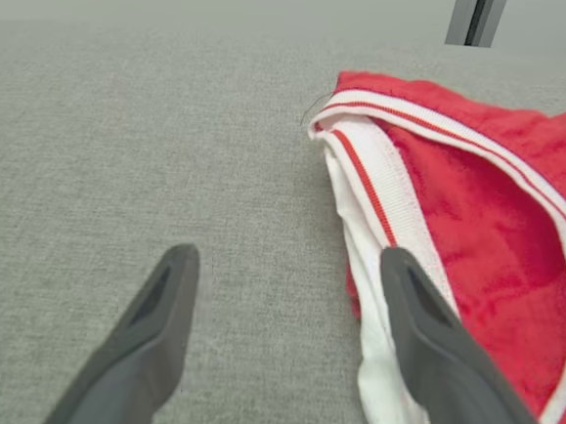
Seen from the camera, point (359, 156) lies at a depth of 0.184 m.
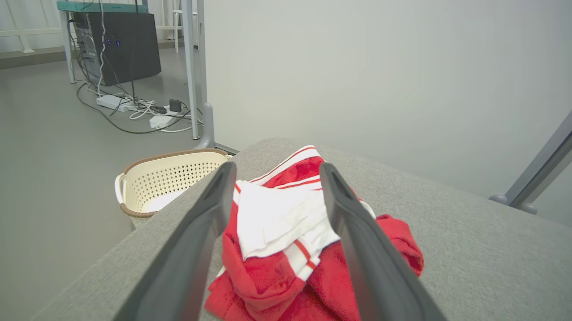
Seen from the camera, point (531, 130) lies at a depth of 0.487 m.
